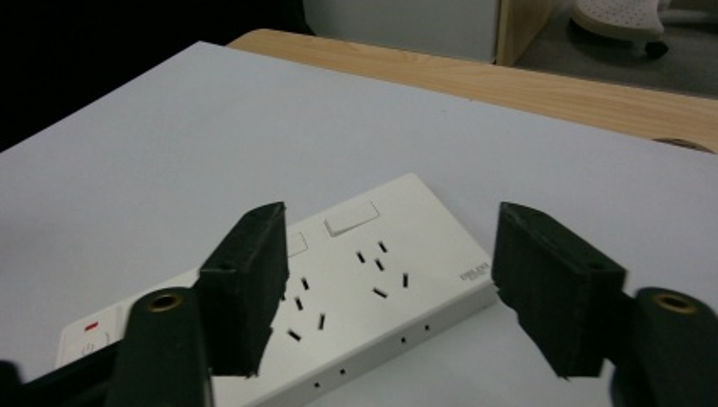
Pixel 276,243 has a depth from the camera of 3.6 in.
Looking at pixel 363,24 and pixel 564,301, the one further back is pixel 363,24.
The camera's distance to pixel 141,231 is greater than its distance to pixel 281,285 by 6.8 in.
